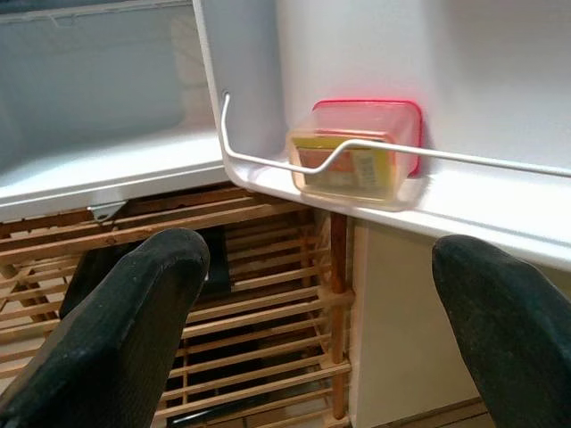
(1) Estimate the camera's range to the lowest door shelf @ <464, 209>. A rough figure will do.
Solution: Roughly 9 inches.
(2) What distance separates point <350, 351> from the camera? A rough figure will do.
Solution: Roughly 27 inches.
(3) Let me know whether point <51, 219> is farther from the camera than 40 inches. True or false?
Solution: False.
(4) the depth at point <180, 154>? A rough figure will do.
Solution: Roughly 19 inches.
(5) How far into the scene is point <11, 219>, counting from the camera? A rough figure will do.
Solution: Roughly 17 inches.
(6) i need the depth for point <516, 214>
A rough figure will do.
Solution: Roughly 9 inches.
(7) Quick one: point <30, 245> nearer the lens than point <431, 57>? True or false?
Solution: False.
